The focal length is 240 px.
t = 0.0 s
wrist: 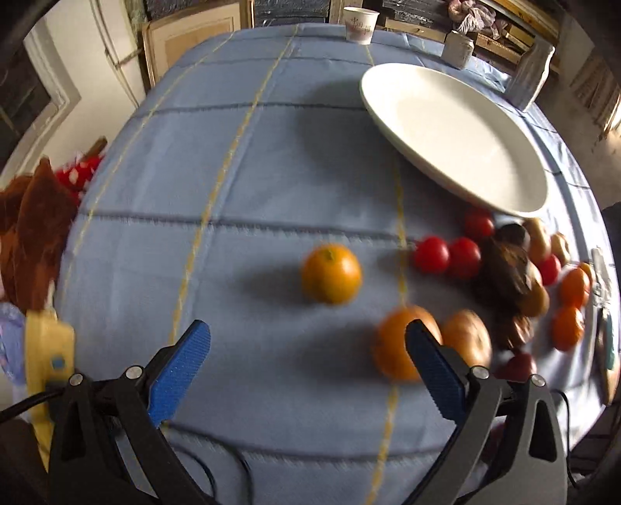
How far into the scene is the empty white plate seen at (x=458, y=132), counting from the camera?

21.5 cm

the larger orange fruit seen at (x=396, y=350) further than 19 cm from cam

no

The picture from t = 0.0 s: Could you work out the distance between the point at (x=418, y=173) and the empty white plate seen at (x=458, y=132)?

10.4 cm

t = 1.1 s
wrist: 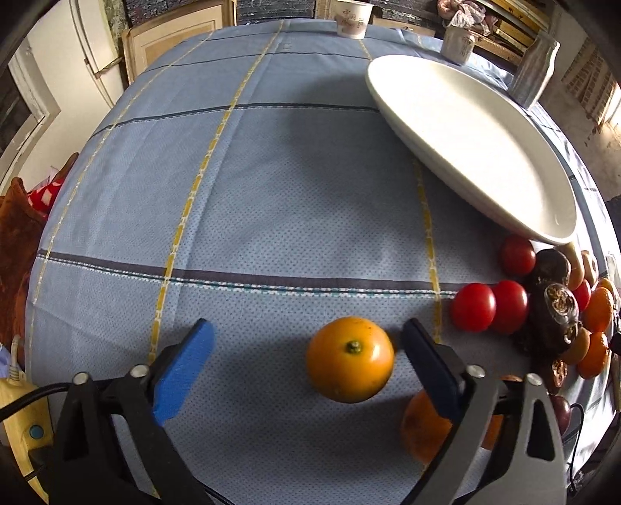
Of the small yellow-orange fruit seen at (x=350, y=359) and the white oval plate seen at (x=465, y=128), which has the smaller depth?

the small yellow-orange fruit

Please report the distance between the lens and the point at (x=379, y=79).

15.7 cm

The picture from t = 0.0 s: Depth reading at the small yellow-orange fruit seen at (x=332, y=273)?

13.1 cm

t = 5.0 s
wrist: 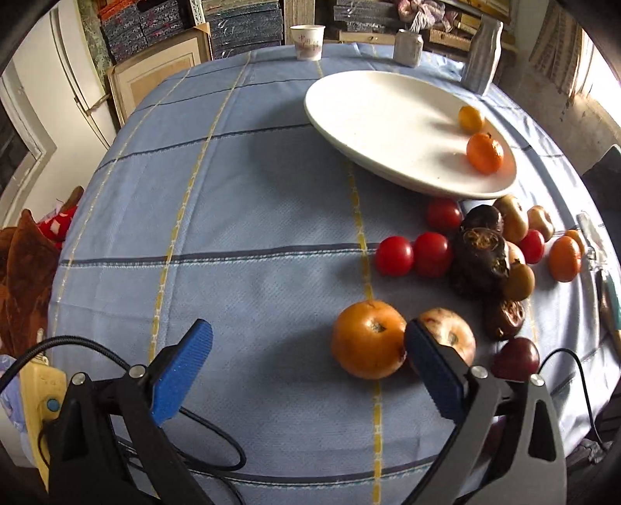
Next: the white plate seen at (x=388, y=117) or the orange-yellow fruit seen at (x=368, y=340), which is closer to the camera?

the orange-yellow fruit

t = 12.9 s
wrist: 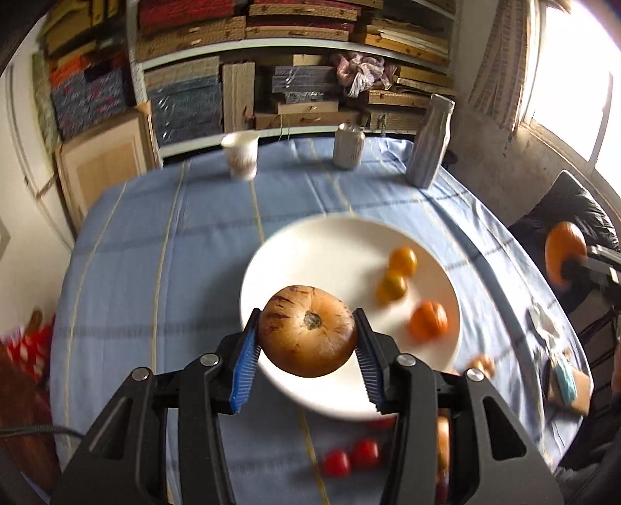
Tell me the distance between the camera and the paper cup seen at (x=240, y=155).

40.7 cm

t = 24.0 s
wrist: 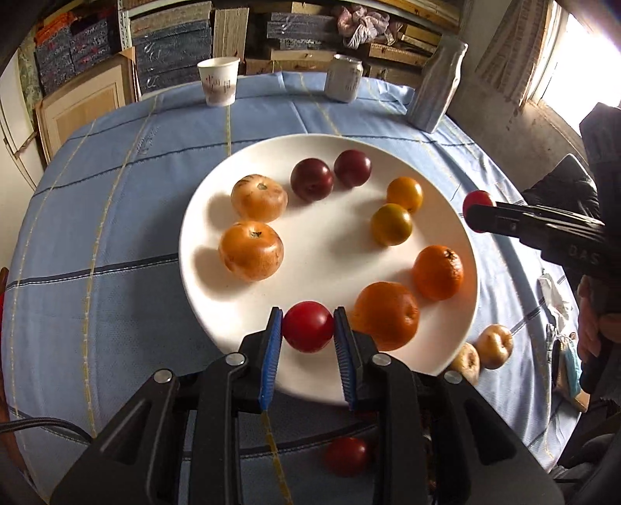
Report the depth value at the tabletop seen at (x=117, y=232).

18.8 cm

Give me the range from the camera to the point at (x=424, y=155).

32.6 cm

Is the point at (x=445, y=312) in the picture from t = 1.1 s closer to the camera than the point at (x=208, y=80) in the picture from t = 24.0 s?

yes

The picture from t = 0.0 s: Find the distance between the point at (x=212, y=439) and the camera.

11.9 cm

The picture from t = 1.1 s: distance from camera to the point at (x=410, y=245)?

13.4 cm

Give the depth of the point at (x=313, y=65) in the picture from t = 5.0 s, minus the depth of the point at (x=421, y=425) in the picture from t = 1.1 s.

29.0 cm

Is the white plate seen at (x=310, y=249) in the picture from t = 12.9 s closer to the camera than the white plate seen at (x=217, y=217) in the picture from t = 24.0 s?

no

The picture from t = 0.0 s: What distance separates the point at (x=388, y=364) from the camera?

11.6 cm

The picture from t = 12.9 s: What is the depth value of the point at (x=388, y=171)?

50.7 cm

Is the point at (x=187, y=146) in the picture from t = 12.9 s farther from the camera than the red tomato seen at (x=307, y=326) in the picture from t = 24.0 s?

yes

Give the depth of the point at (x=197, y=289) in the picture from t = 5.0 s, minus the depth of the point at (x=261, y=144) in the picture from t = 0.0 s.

-4.8 cm

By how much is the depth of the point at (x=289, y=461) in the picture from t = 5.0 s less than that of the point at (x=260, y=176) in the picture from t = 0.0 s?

8.9 cm

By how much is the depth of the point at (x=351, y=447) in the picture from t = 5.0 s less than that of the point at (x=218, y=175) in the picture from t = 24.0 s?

7.9 cm

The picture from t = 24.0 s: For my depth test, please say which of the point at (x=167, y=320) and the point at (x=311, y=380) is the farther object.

the point at (x=167, y=320)

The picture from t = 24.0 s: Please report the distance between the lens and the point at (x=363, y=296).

14.6 cm

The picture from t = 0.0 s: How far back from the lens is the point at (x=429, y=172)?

16.0 cm

